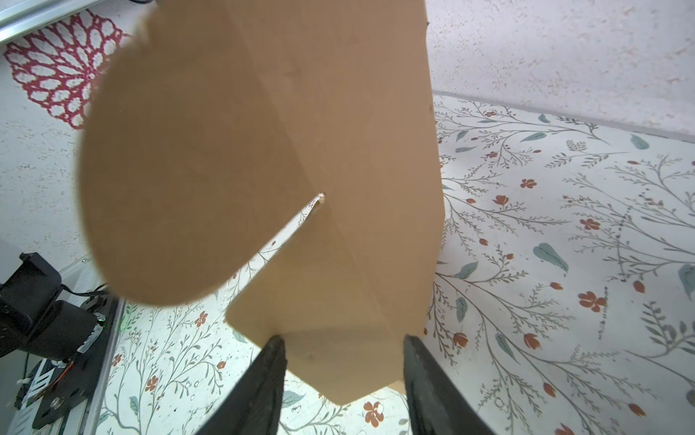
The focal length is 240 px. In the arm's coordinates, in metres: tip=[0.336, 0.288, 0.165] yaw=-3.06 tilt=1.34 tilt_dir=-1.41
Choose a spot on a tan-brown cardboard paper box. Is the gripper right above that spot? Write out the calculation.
Tan-brown cardboard paper box: pixel (261, 103)
Where the gripper would land: (407, 434)
Error right in the image ~ 0.008 m, after correcting for the viewing angle (in raw pixels, the point is left of the landing spot)
Error up in the image ~ 0.015 m
Image right, in the arm's axes = (cos(yaw), sin(yaw)) = (cos(-3.06), sin(-3.06)) = (-0.997, -0.082)
Image up, in the arm's axes = (-sin(yaw), cos(yaw)) = (0.082, -0.997)
Move = error right * image right + error up * image up = 0.008 * (-0.997, -0.082) + 0.015 * (0.082, -0.997) = (-0.007, -0.016) m
New position = tip + move = (0.336, 0.288) + (-0.007, -0.016) = (0.329, 0.272) m
Length of the move = sqrt((-0.007)**2 + (-0.016)**2) = 0.017 m
Lined up (within 0.02 m)? 0.017 < 0.02, so yes
